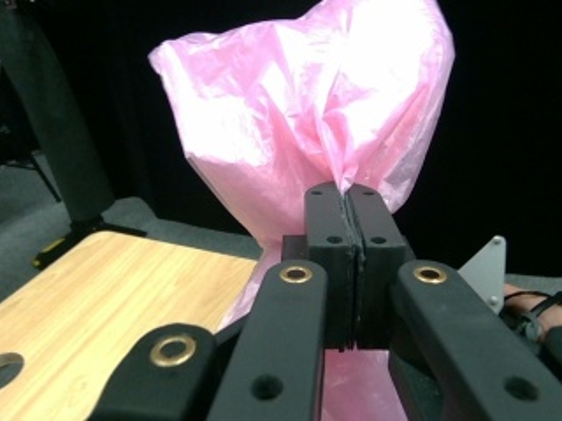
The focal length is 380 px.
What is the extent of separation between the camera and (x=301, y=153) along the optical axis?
125 millimetres

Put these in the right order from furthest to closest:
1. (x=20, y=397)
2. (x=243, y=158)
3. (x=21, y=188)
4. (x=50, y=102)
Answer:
(x=21, y=188)
(x=50, y=102)
(x=20, y=397)
(x=243, y=158)

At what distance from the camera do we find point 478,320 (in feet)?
0.197

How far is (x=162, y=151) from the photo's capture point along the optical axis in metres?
1.299

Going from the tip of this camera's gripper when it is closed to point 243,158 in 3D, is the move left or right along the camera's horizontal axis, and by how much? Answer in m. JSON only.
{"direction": "left", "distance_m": 0.030}

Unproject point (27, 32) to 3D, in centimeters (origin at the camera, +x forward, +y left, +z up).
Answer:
(117.3, 74.4, 52.6)

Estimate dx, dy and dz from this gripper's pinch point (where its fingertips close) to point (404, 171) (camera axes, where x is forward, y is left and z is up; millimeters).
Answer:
(20, -26, 22)

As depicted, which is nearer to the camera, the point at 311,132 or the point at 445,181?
the point at 311,132

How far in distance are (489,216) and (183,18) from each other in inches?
37.61

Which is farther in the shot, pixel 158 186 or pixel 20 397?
pixel 158 186

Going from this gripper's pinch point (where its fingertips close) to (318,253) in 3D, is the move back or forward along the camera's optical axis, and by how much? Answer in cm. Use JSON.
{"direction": "back", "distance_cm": 3.0}

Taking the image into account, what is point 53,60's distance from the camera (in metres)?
1.237

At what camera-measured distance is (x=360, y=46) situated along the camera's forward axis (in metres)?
0.132

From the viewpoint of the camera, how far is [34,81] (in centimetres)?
123.6

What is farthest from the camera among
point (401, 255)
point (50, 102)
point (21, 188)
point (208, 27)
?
point (21, 188)

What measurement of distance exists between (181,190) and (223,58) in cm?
125.9

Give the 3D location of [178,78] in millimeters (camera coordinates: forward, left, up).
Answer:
(139, 36, 48)

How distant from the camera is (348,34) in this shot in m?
0.136

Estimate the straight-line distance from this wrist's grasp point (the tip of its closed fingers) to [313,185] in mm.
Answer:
25

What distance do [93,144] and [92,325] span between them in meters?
1.133

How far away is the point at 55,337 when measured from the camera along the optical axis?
1.484 feet

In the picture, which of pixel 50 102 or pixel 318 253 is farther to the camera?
pixel 50 102

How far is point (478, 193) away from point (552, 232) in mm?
210

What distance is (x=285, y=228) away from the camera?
13.6 centimetres

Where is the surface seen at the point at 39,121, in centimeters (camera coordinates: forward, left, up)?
(130.4, 78.9, 29.1)

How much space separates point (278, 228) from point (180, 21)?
108.0cm

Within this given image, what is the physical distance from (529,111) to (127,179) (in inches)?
51.57
